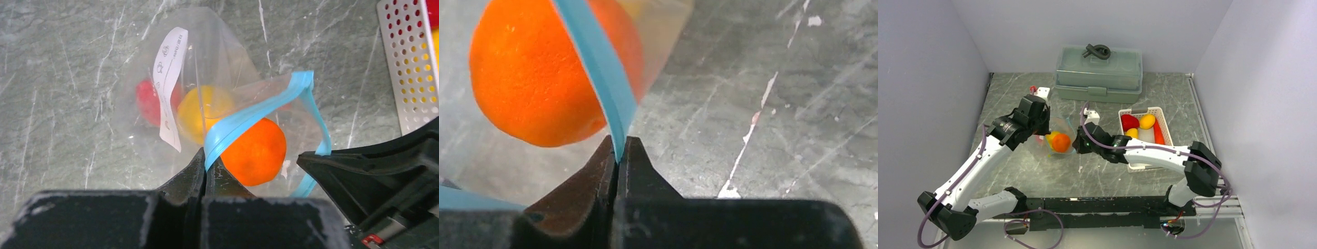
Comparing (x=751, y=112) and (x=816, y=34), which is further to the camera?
(x=751, y=112)

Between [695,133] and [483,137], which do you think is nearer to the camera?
[695,133]

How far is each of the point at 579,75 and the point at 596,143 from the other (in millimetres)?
169

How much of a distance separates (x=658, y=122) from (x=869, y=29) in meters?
0.146

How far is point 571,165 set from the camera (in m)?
0.325

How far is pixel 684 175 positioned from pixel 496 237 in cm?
25.4

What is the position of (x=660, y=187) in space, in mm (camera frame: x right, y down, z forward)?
(0, 15, 94)

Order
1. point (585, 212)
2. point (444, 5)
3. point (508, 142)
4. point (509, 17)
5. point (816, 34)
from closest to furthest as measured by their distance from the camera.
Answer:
point (585, 212) < point (509, 17) < point (816, 34) < point (508, 142) < point (444, 5)

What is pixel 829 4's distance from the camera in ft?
0.774

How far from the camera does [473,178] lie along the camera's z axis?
0.376 m

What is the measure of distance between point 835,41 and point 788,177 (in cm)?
8.8

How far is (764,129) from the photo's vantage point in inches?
10.14

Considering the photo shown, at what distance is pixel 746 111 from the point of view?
0.261 m

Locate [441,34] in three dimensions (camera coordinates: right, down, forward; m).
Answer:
(-0.222, -0.091, 0.384)

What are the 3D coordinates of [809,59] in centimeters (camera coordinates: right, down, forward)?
(9.2, -4.0, 24.3)

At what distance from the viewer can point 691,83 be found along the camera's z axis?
27.6cm

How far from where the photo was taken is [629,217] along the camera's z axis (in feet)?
0.114

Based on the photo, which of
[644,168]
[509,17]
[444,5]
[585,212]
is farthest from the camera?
[444,5]

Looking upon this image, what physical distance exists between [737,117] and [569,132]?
5.40 inches

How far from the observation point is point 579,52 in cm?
14.9

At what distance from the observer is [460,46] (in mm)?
374

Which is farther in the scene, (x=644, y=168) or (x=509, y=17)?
(x=509, y=17)

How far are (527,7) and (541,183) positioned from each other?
0.733ft
